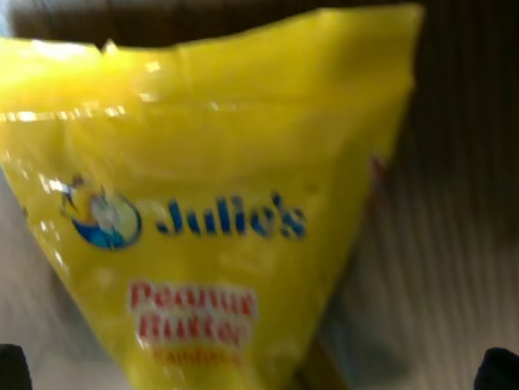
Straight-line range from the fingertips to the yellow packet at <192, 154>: 48 millimetres.
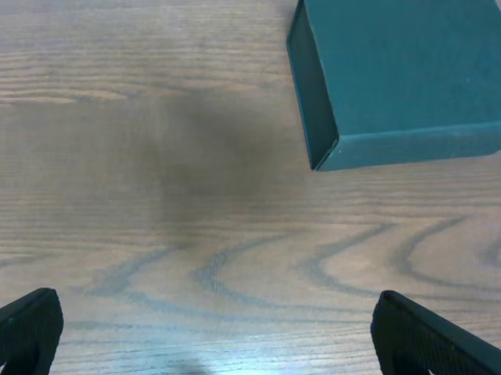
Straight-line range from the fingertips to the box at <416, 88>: 318 millimetres.
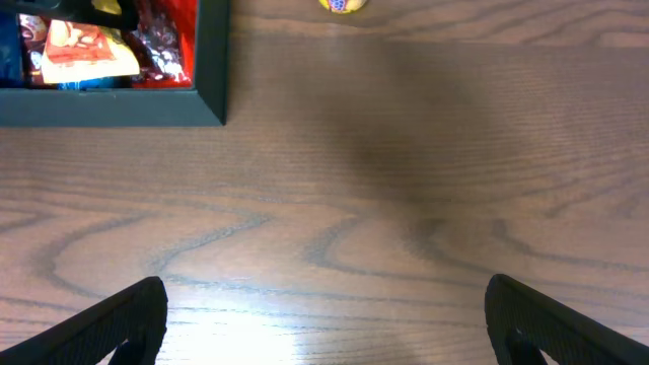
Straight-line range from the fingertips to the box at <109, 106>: 248 millimetres.
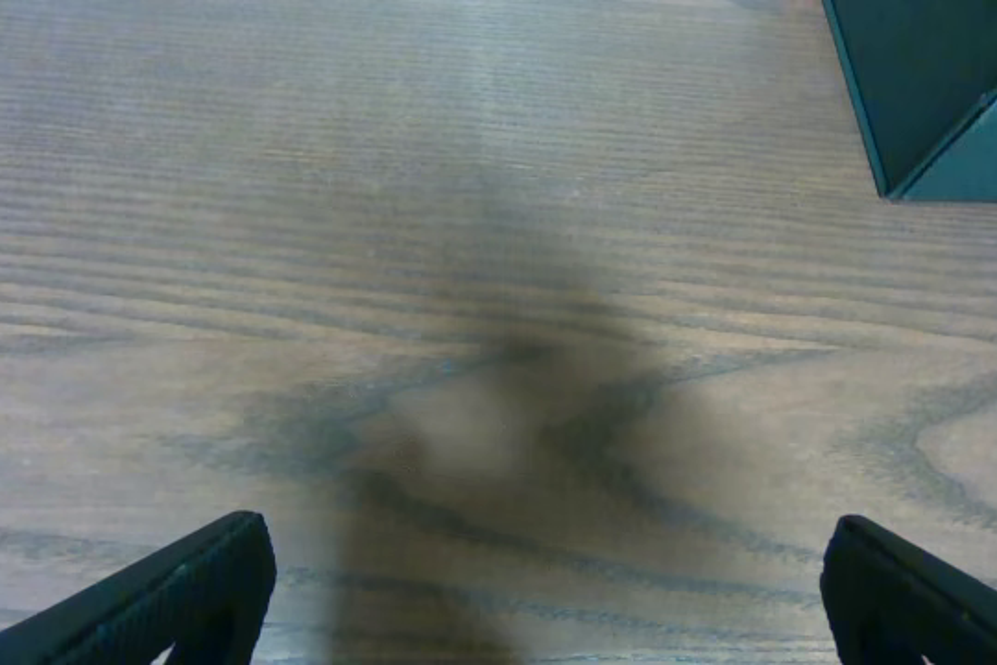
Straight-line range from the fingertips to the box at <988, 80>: 214 millimetres.
